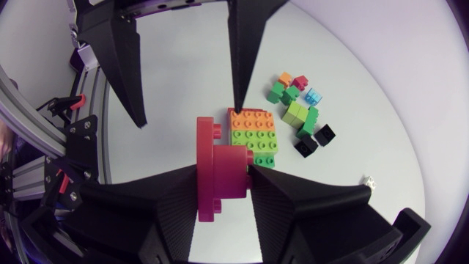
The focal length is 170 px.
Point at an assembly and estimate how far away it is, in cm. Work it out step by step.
Position in the image: (253, 136)
Opposite edges: (230, 139), (276, 137)
Apparent size = sqrt((276 - 230)**2 + (139 - 137)**2) = 46 px
True size ~ 6.3 cm
Depth = focal length * true size / apparent size = 170 * 6.3 / 46 = 23.3 cm
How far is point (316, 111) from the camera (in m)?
0.290
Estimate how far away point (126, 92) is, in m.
0.090
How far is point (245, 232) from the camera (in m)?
0.207
